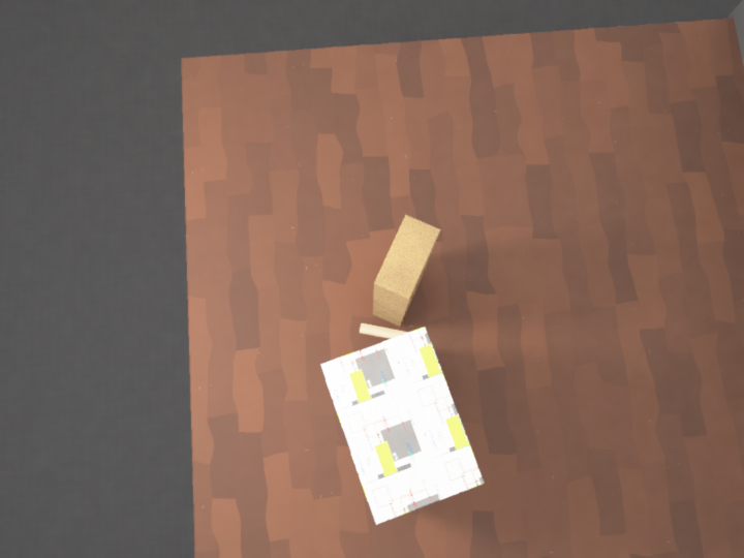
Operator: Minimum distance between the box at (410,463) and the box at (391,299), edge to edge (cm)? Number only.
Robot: 3.3
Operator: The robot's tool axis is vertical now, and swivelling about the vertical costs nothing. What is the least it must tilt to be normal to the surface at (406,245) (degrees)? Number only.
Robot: 0
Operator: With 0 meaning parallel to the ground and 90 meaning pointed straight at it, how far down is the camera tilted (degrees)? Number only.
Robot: 79
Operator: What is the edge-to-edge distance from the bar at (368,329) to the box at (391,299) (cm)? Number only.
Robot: 0.7
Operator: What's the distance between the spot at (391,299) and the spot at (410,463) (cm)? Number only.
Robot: 18.2
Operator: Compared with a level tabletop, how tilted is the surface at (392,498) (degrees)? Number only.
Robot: 0
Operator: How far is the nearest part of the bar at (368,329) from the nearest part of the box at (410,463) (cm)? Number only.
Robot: 0.8
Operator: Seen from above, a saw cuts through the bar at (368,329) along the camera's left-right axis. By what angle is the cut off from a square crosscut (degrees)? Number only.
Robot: 80
